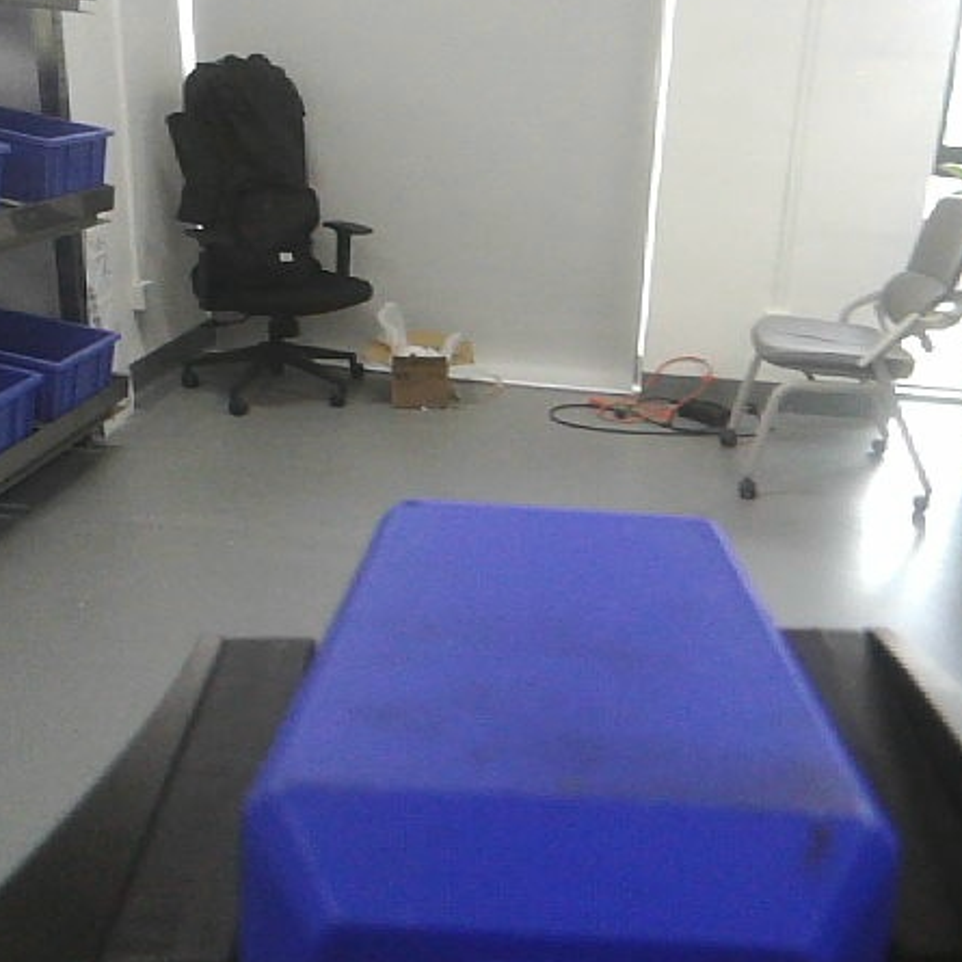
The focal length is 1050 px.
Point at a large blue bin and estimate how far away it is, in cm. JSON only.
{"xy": [556, 751], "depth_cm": 7.3}
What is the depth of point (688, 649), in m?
0.087
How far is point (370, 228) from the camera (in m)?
3.812
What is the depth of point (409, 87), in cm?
367.2
